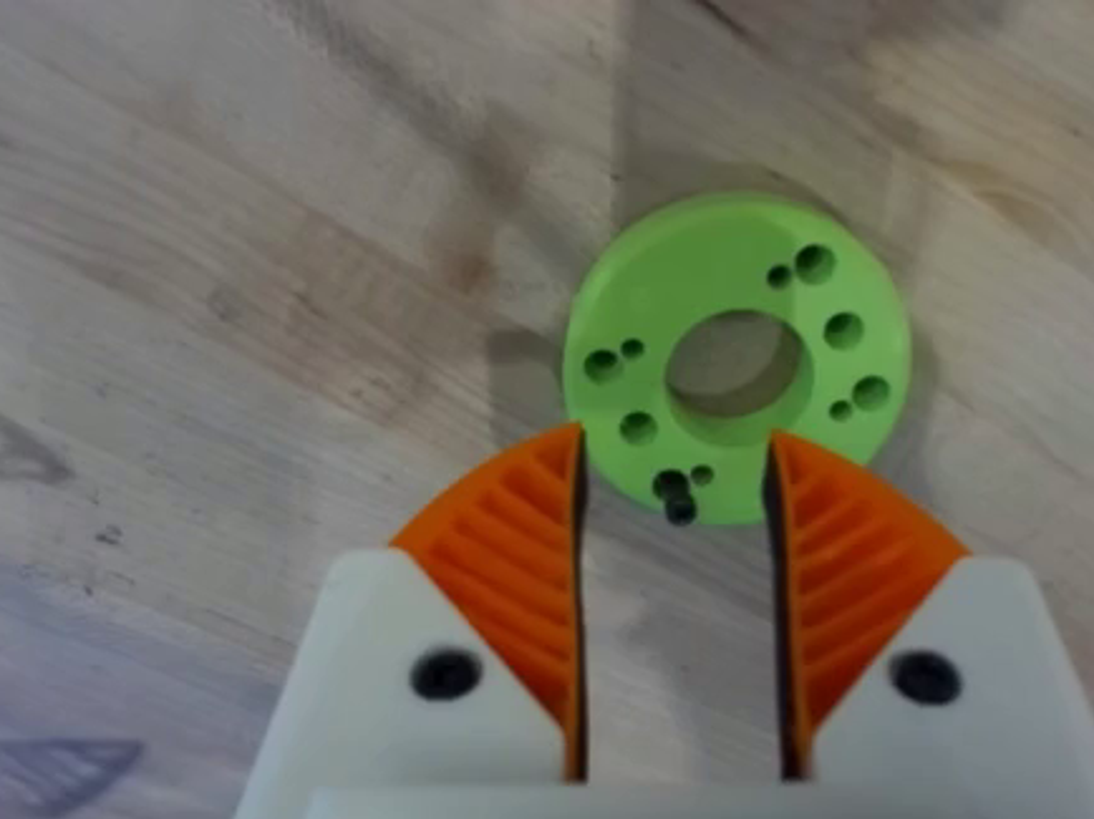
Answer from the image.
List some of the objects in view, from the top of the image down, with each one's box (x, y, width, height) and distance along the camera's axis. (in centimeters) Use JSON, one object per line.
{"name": "green plastic ring", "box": [562, 194, 351, 330], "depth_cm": 22.3}
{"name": "black screw", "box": [653, 469, 45, 58], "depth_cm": 25.0}
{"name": "black screw", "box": [411, 648, 70, 53], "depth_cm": 9.4}
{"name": "black screw", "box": [890, 650, 73, 56], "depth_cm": 9.4}

